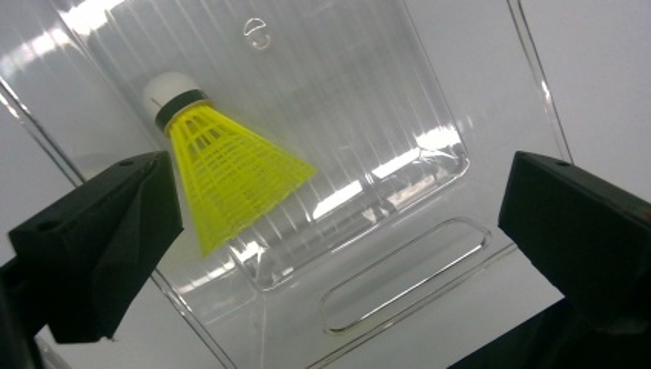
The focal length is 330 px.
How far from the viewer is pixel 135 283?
0.225ft

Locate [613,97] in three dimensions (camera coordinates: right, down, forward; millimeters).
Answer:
(221, -67, 254)

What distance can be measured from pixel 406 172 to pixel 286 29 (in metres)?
0.107

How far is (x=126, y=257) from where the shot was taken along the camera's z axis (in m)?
0.065

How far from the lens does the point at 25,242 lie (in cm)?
5.0

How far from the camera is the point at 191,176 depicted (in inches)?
6.25

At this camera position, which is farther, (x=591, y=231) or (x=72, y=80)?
(x=72, y=80)

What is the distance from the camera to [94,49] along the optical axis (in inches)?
6.24

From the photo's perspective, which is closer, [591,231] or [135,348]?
[591,231]

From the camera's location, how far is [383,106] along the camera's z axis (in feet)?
0.655

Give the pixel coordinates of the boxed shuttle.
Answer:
[221, 165]

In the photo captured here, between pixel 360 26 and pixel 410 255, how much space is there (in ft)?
0.460

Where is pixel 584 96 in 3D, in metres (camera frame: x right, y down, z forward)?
(0.193, -0.066, 0.246)

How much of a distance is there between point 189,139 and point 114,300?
111 mm

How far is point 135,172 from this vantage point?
0.234 ft

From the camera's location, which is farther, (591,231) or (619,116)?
(619,116)

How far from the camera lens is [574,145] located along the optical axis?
242mm

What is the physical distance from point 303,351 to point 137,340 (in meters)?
0.092
